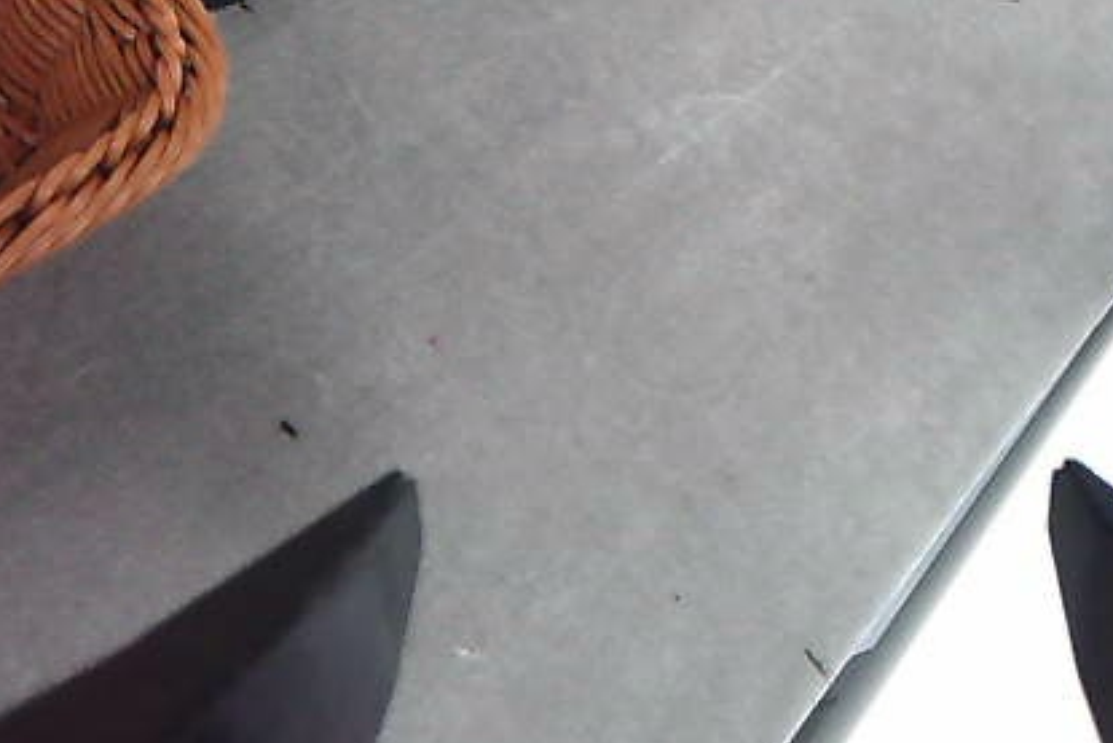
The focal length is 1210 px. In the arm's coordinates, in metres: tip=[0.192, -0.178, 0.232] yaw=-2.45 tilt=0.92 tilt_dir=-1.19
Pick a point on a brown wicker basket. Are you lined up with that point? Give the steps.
Brown wicker basket: at (41, 84)
Going straight down, the gripper lands at: (416, 724)
Offset right in the picture ≈ -0.111 m
Offset up in the picture ≈ 0.134 m
Picture right, in the arm's axes = (cos(yaw), sin(yaw)) = (cos(-2.45), sin(-2.45)) = (-0.770, -0.638)
Picture up, in the arm's axes = (-sin(yaw), cos(yaw)) = (0.638, -0.770)
Move = offset right · picture right + offset up · picture up = -0.111 · (-0.770, -0.638) + 0.134 · (0.638, -0.770) = (0.171, -0.032) m
Target = tip + move = (0.192, -0.178) + (0.171, -0.032) = (0.363, -0.210) m
Distance to move = √(0.171² + (-0.032)²) = 0.174 m
Lined up (within 0.02 m)? 0.174 ≥ 0.02, so no
